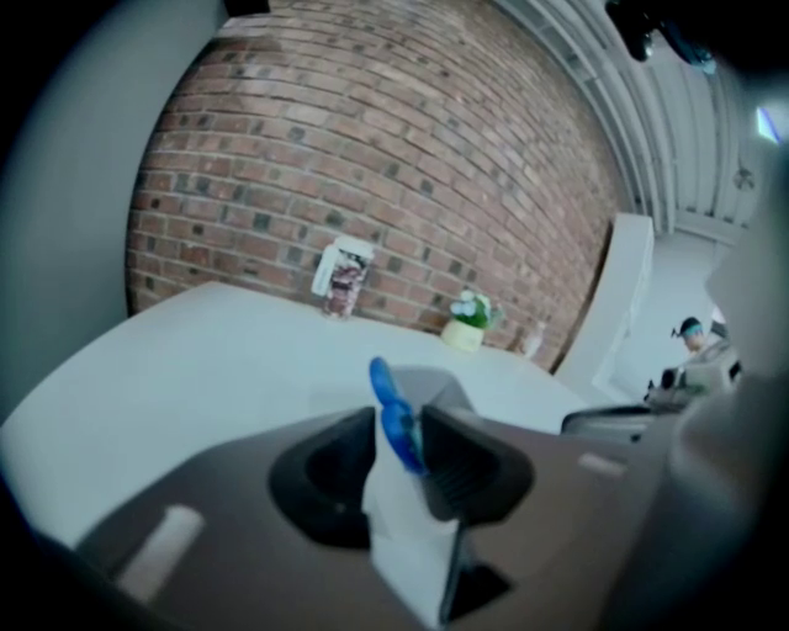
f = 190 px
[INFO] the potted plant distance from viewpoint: 50.7 centimetres
